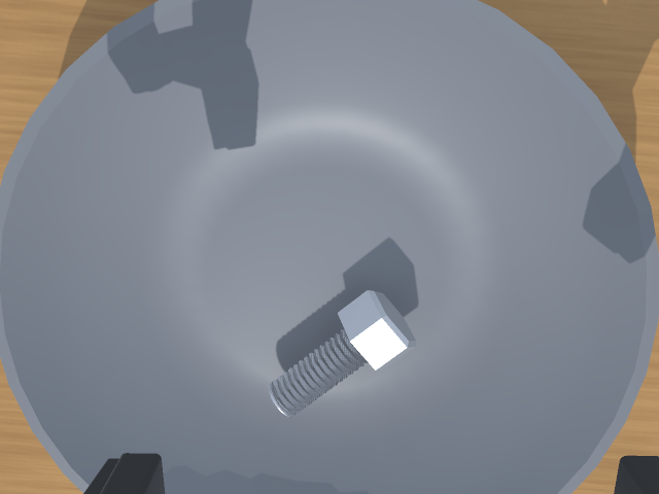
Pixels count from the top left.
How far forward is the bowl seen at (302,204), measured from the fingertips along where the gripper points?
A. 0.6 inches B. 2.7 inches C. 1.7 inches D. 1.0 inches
B. 2.7 inches
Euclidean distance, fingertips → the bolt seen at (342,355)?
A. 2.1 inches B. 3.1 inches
A. 2.1 inches
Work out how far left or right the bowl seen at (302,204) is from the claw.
left by 0.7 inches
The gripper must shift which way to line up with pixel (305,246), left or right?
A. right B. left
B. left
